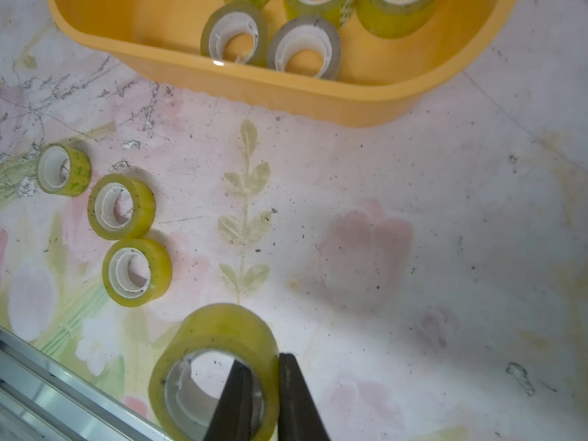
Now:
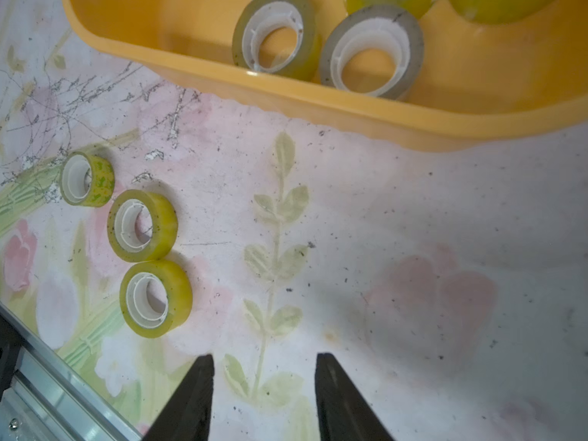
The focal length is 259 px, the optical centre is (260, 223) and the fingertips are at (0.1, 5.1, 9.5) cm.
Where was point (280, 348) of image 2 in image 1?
[252, 301]
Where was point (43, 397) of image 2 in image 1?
[17, 392]
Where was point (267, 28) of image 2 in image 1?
[229, 33]
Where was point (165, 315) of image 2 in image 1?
[147, 285]
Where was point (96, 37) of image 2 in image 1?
[80, 33]
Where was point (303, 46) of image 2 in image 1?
[258, 47]
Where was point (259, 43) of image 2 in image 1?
[223, 45]
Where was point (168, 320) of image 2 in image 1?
[150, 289]
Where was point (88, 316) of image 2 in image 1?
[66, 303]
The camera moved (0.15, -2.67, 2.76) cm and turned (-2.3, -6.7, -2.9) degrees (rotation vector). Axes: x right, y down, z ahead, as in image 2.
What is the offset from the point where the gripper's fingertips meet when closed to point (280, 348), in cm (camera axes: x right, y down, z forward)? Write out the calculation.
Match in image 1: (252, 301)
Lens distortion: small
With the camera's turn undone = (252, 301) rotated by (2.3, 6.7, 2.9) degrees = (279, 290)
Parallax in y = 290 - 348 = -58 px
Pixels from centre = 290 - 223 = 67 px
Depth = (focal length × move down - pixels from centre × move ahead) / parallax = (259 × (-2.67) - 67 × 2.76) / (-58) = (-691.53 - 184.92) / (-58) = -876.45 / (-58) = 15.1 cm
Right of the camera ≈ 1.2 cm
Down from the camera ≈ 6.8 cm
From the fingertips = (right, down, depth) - fingertips = (1.2, 6.8, 15.1) - (0.1, 5.1, 9.5) = (1.1, 1.7, 5.6) cm
Would closing now pinch that exact spot? no
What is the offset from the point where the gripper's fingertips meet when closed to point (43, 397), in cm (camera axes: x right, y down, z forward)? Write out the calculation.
Match in image 1: (17, 392)
Lens distortion: small
With the camera's turn undone = (17, 392) rotated by (2.3, 6.7, 2.9) degrees = (66, 353)
Parallax in y = 353 - 397 = -44 px
Pixels from centre = 353 - 223 = 130 px
Depth = (focal length × move down - pixels from centre × move ahead) / parallax = (259 × (-2.67) - 130 × 2.76) / (-44) = (-691.53 - 358.8) / (-44) = -1050.33 / (-44) = 23.9 cm
Right of the camera ≈ -20.2 cm
Down from the camera ≈ 15.1 cm
From the fingertips = (right, down, depth) - fingertips = (-20.2, 15.1, 23.9) - (0.1, 5.1, 9.5) = (-20.3, 10.0, 14.4) cm
Would closing now pinch that exact spot? no
